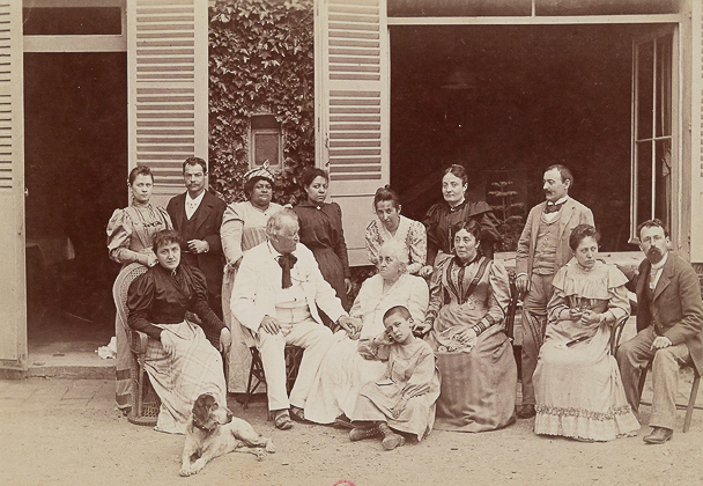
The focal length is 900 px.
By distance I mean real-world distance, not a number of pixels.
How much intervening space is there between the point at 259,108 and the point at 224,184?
2.14 ft

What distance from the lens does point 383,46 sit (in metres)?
6.91

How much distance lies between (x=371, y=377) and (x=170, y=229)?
1643mm

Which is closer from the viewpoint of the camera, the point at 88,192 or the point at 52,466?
the point at 52,466

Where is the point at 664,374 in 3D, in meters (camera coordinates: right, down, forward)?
(1.88, 0.79, 5.36)

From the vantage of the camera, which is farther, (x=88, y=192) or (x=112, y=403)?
(x=88, y=192)

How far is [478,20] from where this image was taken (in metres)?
7.00

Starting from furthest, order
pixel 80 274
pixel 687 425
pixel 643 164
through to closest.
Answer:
pixel 80 274 > pixel 643 164 > pixel 687 425

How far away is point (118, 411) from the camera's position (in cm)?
608

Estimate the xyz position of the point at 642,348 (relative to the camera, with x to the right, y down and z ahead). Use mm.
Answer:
(1837, 668, 5650)

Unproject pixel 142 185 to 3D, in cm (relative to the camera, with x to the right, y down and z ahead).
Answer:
(-142, -39, 612)

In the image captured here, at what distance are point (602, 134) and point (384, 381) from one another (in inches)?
229

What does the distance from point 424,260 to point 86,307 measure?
439cm

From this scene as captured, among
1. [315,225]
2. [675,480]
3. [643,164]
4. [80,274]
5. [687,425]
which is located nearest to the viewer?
[675,480]

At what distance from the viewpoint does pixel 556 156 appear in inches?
423

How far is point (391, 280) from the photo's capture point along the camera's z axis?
6001 mm

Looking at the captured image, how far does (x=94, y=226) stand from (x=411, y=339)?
19.7 feet

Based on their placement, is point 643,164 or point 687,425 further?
point 643,164

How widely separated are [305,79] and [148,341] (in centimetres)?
247

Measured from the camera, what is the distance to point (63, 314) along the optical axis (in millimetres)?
8961

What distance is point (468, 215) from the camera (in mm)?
6257

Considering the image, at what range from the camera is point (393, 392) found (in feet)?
17.8

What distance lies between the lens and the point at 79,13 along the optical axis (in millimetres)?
7699
